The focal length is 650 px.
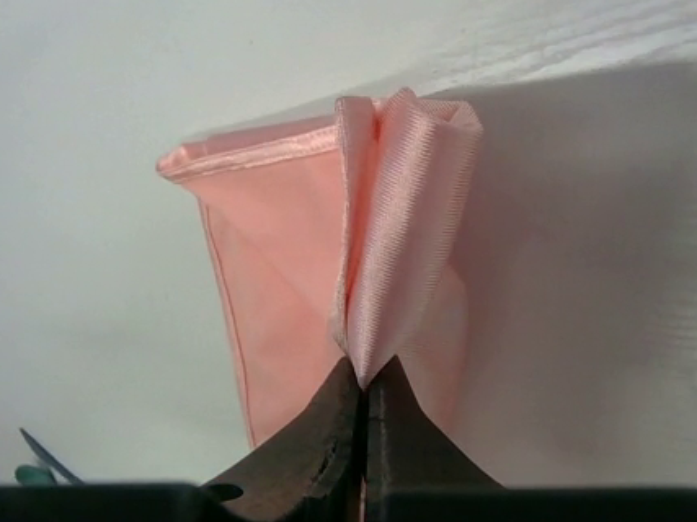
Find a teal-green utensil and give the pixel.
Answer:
[35,472]

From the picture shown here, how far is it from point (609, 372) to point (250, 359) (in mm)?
176

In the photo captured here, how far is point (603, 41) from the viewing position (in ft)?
0.583

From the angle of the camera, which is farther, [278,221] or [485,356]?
[278,221]

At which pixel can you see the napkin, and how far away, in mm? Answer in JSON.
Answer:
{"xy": [399, 216], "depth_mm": 127}

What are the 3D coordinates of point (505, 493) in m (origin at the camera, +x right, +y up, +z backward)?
(0.008, -0.012, -0.033)

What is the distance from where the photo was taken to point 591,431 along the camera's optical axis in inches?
8.24

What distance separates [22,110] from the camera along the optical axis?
421 mm

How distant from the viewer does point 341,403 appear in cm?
11.0

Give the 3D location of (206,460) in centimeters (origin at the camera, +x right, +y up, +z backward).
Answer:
(-8.3, -11.7, -37.9)

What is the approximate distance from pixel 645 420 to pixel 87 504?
0.198 m

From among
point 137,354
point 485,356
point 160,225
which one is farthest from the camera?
point 137,354

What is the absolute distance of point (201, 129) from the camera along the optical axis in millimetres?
306

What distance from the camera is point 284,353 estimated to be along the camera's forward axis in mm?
299

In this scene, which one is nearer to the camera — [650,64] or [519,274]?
[650,64]

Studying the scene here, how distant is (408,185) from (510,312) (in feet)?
0.351

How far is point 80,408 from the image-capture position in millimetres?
483

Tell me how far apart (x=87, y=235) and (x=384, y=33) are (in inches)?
10.15

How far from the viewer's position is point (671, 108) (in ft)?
0.557
